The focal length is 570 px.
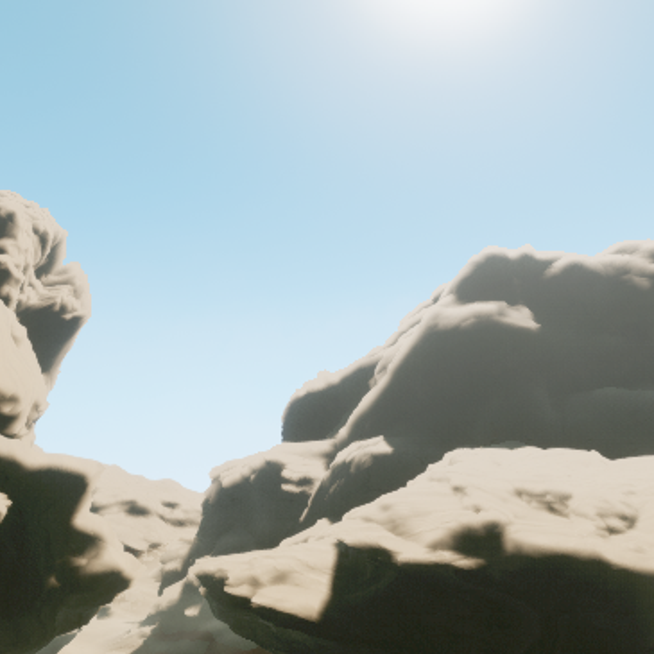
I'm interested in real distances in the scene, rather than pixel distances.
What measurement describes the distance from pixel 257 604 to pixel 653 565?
63.4ft

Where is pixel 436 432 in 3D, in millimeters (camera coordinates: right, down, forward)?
(12010, 11572, 63691)

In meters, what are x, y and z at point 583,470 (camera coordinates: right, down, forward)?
(17.57, 9.80, 40.01)

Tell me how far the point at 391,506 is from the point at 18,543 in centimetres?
1986

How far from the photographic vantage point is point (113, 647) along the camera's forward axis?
195 ft

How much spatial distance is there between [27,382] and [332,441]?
151 ft

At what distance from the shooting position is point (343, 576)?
107 feet

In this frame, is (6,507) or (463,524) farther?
(463,524)

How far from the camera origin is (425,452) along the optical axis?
194 feet

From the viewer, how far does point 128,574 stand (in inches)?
950

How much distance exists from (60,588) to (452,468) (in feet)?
78.3

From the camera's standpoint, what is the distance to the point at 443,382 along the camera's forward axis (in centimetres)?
6734

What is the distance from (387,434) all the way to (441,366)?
33.6 ft

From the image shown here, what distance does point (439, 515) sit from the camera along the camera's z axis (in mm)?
32009

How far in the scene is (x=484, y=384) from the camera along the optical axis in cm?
6590

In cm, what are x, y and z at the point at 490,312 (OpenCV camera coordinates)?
(1960, -175, 6914)

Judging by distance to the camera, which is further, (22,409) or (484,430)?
(484,430)

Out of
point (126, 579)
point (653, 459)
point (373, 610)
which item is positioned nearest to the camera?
point (126, 579)

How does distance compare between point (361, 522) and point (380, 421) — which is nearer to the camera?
point (361, 522)

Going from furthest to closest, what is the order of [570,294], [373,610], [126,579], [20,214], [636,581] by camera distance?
1. [570,294]
2. [20,214]
3. [373,610]
4. [636,581]
5. [126,579]

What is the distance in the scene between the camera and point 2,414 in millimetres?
31958

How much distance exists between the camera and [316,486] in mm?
65436

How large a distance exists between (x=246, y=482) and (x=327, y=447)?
11437 mm
